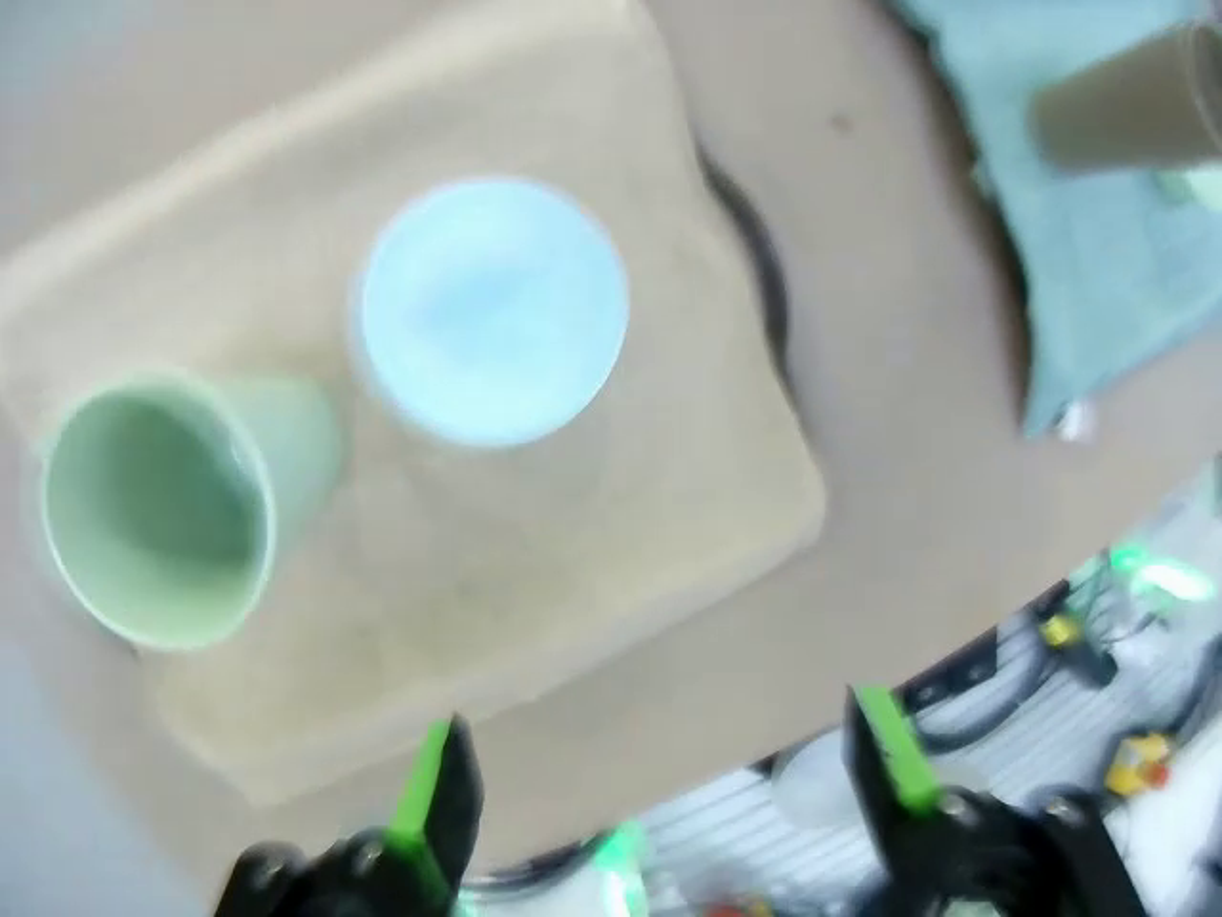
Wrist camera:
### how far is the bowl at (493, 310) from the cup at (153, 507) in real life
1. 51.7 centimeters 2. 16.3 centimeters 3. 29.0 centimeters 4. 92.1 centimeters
2

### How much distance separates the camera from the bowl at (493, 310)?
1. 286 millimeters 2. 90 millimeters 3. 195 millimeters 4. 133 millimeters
1

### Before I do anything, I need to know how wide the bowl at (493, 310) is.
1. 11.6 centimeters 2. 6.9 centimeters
1

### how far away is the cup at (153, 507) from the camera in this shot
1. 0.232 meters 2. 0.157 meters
1

